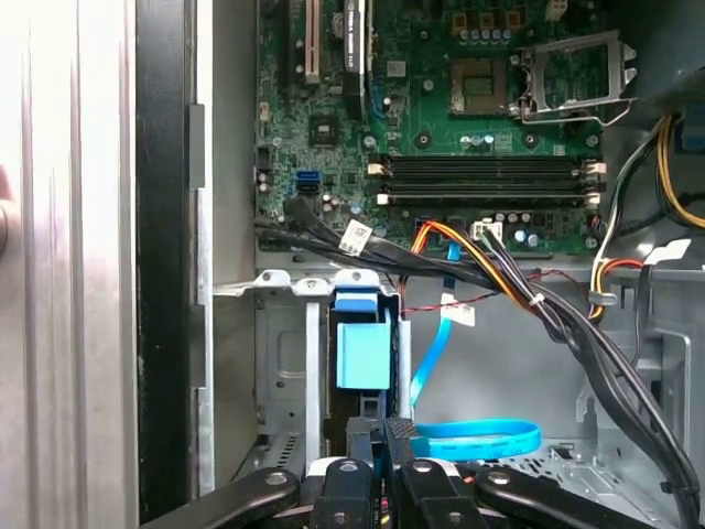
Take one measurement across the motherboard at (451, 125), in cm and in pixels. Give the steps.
Real size: about 24.3 cm
Endpoints: (257, 121), (601, 129)
Size in pixels = sqrt((601 - 257)^2 + (129 - 121)^2) = 344 px
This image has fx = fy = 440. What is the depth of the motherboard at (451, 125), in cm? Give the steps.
Depth = focal length * real size / size in pixels = 440 * 24.3 / 344 = 31.1 cm
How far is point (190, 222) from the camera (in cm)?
16.3
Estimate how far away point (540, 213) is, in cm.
30.4
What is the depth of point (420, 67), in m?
0.310
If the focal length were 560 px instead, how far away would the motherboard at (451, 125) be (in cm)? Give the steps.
Depth = focal length * real size / size in pixels = 560 * 24.3 / 344 = 39.6 cm
